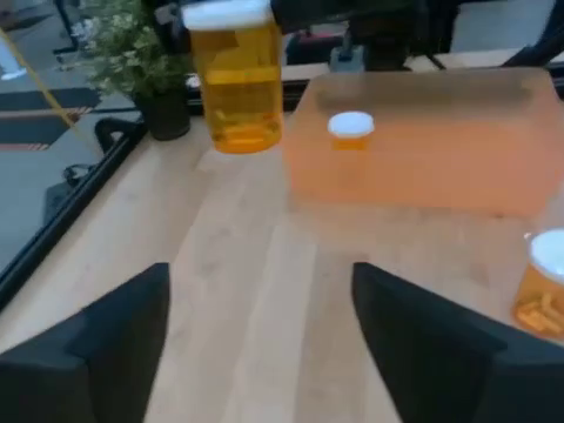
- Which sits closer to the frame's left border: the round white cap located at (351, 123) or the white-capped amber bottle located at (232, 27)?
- the white-capped amber bottle
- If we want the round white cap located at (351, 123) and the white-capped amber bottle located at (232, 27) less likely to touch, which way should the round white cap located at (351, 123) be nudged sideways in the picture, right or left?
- right
